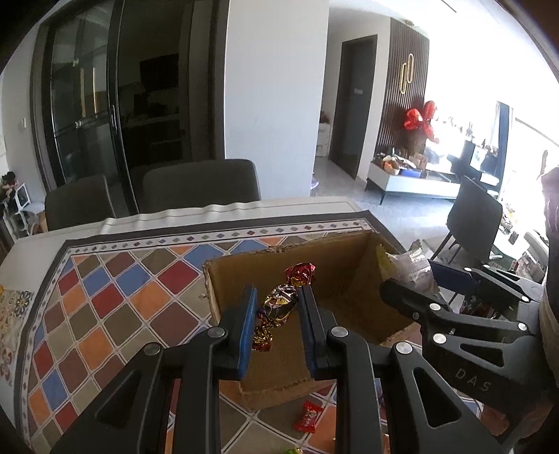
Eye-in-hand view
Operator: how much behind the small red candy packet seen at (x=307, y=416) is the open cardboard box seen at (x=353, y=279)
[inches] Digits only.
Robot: 5.7
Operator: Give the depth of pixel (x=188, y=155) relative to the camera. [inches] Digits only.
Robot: 55.7
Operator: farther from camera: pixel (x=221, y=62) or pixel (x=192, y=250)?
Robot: pixel (x=221, y=62)
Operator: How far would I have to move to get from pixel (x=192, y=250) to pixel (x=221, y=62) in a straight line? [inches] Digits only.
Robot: 42.3
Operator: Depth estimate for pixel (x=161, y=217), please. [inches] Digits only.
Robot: 21.5
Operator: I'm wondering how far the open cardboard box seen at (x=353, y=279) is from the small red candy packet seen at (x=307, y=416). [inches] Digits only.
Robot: 9.0
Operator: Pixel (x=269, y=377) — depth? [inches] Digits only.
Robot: 9.8
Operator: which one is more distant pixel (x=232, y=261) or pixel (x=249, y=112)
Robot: pixel (x=249, y=112)
